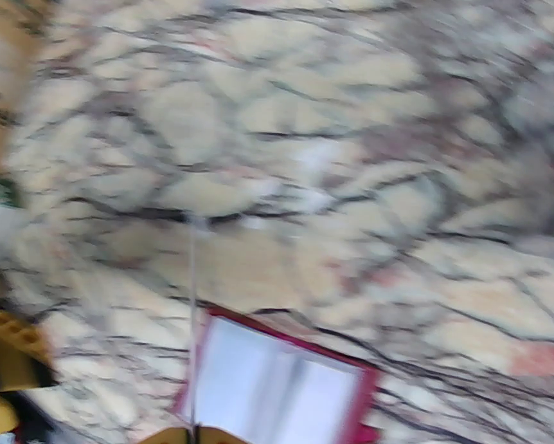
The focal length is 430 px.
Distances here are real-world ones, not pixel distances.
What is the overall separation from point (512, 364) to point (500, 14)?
0.831 feet

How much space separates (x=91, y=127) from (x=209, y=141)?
21.1 centimetres

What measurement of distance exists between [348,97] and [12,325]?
0.297 m

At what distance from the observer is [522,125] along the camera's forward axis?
25.8cm

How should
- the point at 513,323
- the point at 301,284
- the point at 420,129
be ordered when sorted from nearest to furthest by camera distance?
1. the point at 513,323
2. the point at 420,129
3. the point at 301,284

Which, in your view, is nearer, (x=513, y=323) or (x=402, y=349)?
(x=513, y=323)

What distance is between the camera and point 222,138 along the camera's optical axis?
392 millimetres

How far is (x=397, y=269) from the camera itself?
28.8 centimetres

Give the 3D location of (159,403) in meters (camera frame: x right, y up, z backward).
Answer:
(-0.102, -0.168, -0.361)

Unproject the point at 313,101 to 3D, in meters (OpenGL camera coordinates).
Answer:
(0.033, 0.099, -0.351)

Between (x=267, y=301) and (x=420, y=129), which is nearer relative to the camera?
(x=420, y=129)

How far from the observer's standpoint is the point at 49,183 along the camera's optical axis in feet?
1.753

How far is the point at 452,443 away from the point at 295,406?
0.388 feet

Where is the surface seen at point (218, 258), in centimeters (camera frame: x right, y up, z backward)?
(-4.9, -3.1, -36.5)

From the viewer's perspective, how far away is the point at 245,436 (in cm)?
30.2

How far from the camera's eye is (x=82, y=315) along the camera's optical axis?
439 millimetres

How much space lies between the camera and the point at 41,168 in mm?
557

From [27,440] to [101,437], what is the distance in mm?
148

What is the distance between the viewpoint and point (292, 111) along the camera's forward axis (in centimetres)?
35.9

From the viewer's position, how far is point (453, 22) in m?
0.296

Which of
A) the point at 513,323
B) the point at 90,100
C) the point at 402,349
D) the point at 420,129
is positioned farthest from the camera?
the point at 90,100

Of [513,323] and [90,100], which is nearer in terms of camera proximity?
[513,323]

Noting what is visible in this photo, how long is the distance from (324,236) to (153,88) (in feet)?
0.903
